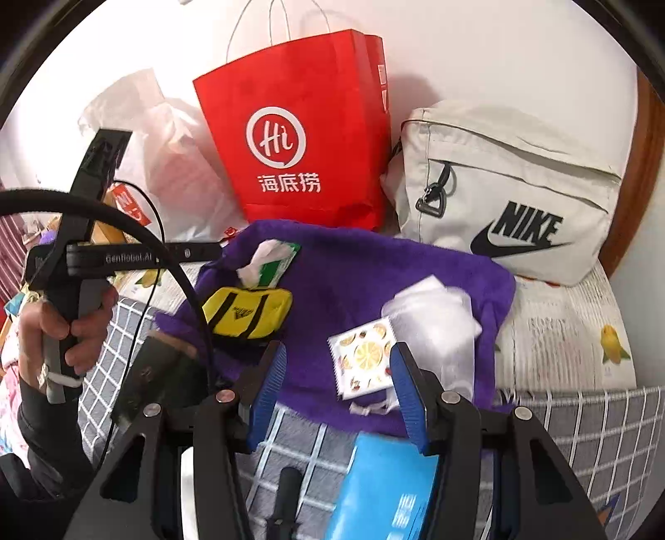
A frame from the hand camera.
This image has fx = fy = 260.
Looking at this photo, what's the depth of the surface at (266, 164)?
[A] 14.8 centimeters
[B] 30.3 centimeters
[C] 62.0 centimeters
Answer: B
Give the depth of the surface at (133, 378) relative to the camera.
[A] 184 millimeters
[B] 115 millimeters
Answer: A
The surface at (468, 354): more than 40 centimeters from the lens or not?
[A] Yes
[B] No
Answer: B
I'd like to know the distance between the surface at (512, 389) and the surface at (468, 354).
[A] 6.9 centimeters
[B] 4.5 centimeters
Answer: A
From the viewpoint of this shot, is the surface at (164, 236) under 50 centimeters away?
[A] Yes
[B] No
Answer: A
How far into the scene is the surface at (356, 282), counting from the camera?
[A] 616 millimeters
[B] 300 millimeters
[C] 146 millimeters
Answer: B
